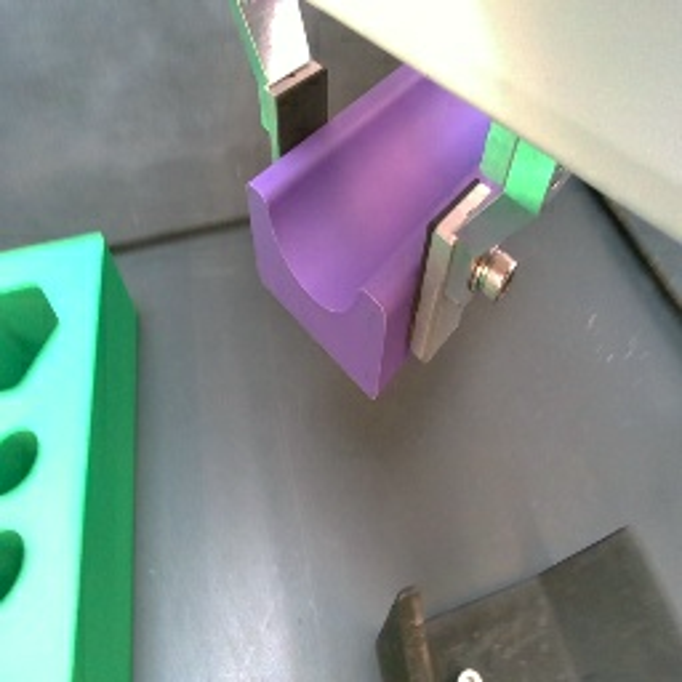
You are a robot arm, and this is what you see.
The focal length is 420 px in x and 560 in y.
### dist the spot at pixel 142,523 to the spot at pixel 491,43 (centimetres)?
20.6 centimetres

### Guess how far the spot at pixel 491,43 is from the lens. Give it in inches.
2.7 inches

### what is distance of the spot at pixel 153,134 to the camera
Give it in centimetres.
26.8 centimetres

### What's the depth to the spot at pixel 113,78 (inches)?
10.2 inches

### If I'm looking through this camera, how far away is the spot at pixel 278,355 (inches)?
9.7 inches

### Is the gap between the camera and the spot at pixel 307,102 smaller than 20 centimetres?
Yes

